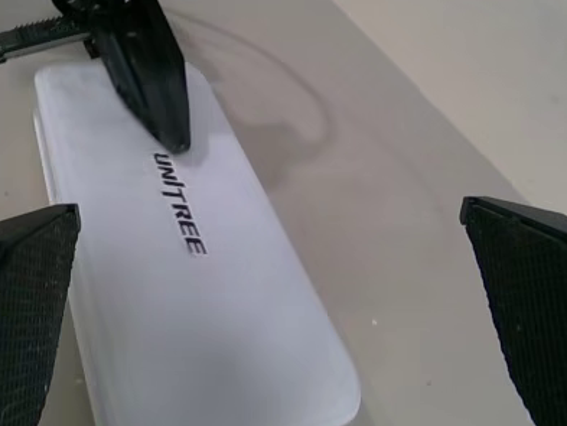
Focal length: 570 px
Which is closer: point (49, 266), point (284, 379)? Use a full sentence. Answer: Looking at point (49, 266) and point (284, 379), the camera sits closer to point (49, 266).
What's farther from the viewpoint: point (189, 126) or point (5, 289)? Use a full sentence. Answer: Ranking point (189, 126) and point (5, 289) by depth, the farther comes out as point (189, 126).
camera to point (38, 97) distance pls
Give it in cm. Use a full sentence. Answer: From where the picture was taken, point (38, 97) is about 25.3 centimetres away.
Point (157, 358) and point (251, 41): which is further from the camera? Use a full sentence. Answer: Checking point (157, 358) against point (251, 41), the farther from the camera turns out to be point (251, 41).
